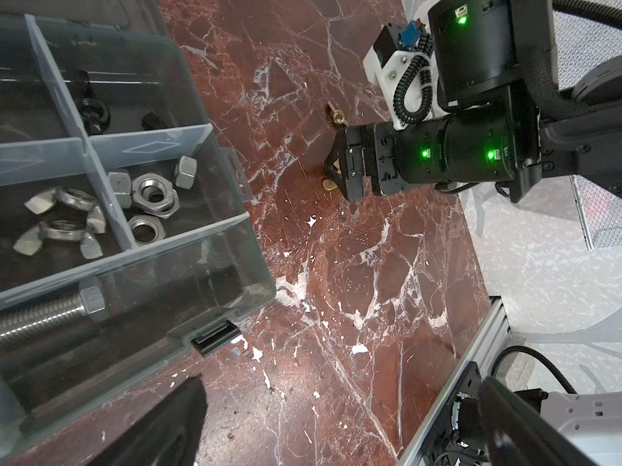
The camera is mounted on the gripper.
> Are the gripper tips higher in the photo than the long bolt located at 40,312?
No.
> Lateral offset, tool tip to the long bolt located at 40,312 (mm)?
For the long bolt located at 40,312: 173 mm to the left.
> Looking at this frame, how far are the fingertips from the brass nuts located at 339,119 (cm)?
Looks like 34.0 cm.
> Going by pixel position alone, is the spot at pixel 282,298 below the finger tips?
No.
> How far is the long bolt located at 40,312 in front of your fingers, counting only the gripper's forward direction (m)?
0.062 m.
